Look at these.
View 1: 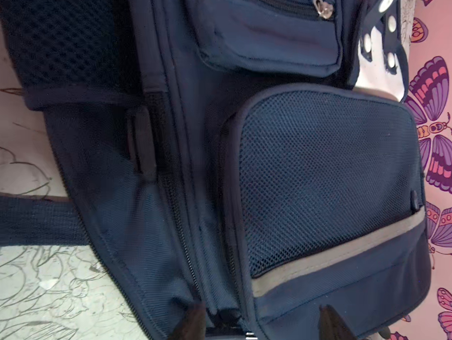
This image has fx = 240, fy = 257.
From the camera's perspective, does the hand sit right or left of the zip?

Left.

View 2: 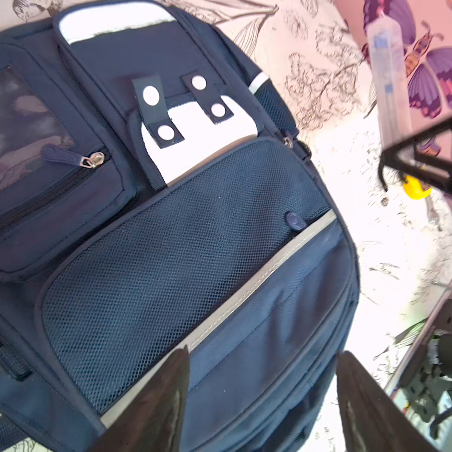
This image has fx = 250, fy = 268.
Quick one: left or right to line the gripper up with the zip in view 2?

Left.

